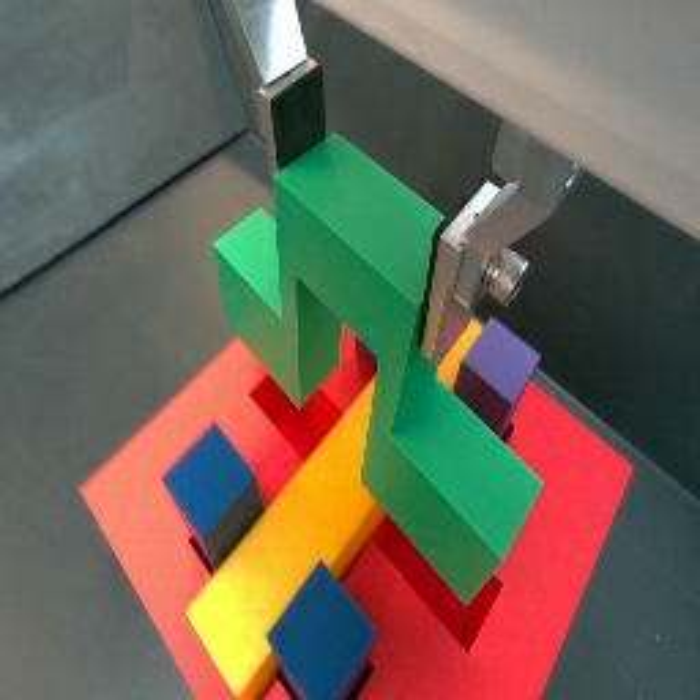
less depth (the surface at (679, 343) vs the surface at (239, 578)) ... the surface at (239, 578)
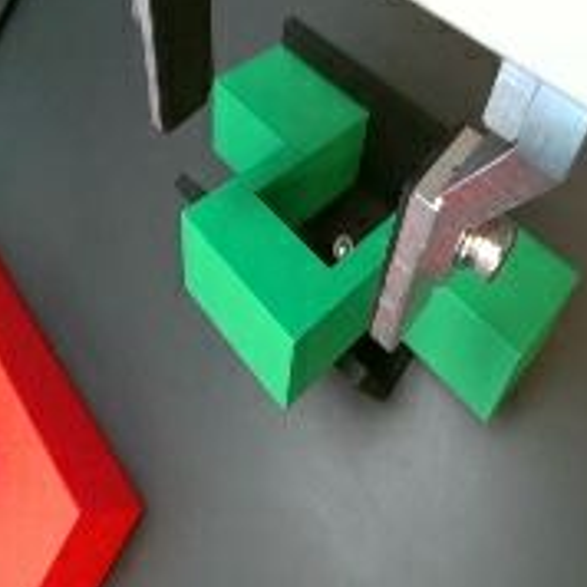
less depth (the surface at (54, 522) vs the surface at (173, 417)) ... the surface at (54, 522)
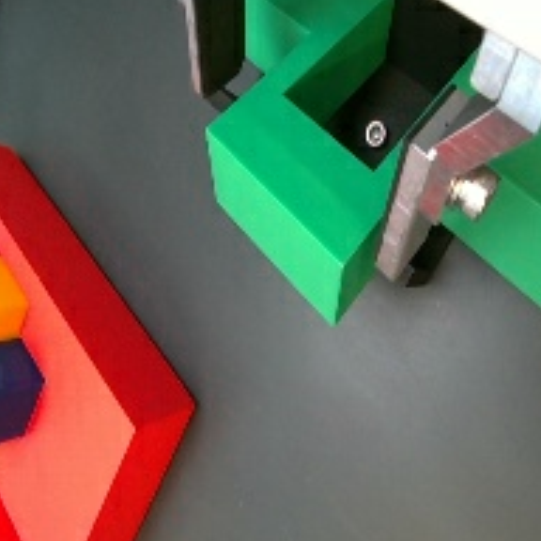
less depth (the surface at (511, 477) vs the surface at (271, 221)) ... the surface at (271, 221)
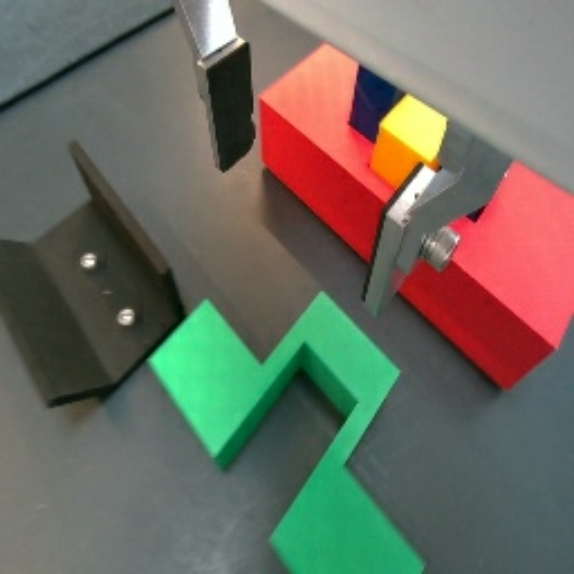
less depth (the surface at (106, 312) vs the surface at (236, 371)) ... the surface at (236, 371)
